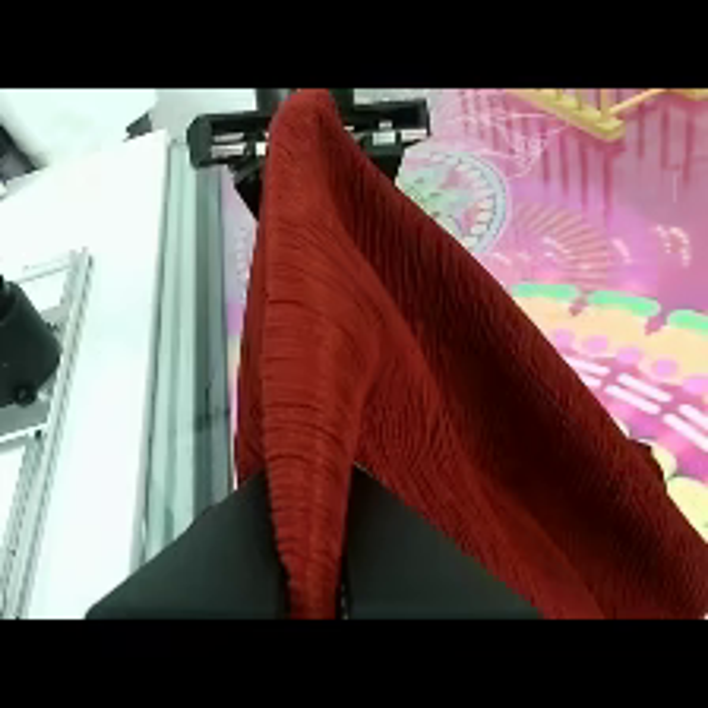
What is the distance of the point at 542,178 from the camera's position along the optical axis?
29.02 inches

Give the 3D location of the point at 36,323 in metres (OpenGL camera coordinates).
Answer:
(-0.236, 0.061, -0.632)

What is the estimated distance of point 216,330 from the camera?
27.47 inches

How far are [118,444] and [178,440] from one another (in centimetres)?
5.4

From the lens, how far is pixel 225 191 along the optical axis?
925 mm

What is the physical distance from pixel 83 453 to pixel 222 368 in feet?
0.460

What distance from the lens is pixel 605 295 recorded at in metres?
0.581

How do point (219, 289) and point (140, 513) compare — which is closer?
point (140, 513)

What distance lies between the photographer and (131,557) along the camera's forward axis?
0.510 meters

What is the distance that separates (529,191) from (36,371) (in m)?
0.505

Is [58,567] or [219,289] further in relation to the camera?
[219,289]

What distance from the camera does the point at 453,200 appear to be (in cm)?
75.6

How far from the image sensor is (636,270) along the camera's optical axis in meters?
0.590

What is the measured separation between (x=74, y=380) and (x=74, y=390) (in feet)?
0.040

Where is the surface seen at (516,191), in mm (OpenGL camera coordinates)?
(213, 205, -734)

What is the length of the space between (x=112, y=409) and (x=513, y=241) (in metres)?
0.396

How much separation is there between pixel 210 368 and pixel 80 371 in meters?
0.128

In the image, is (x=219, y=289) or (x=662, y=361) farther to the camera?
(x=219, y=289)

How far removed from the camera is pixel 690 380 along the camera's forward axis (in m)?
0.492

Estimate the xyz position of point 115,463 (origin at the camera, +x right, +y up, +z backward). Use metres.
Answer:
(-0.154, -0.056, -0.583)

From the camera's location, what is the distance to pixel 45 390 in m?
0.644
